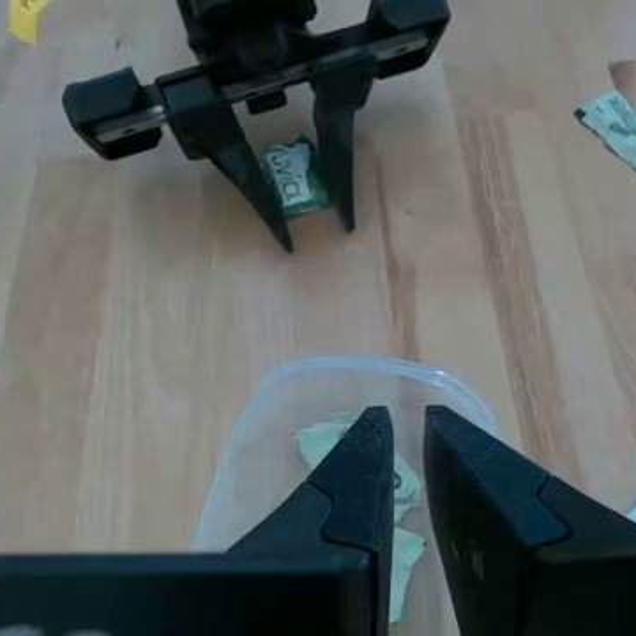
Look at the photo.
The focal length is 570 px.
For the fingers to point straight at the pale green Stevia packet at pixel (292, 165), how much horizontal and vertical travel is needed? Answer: left by 4.1 cm and up by 3.1 cm
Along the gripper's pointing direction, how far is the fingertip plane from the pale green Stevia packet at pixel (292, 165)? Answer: 21.5 cm
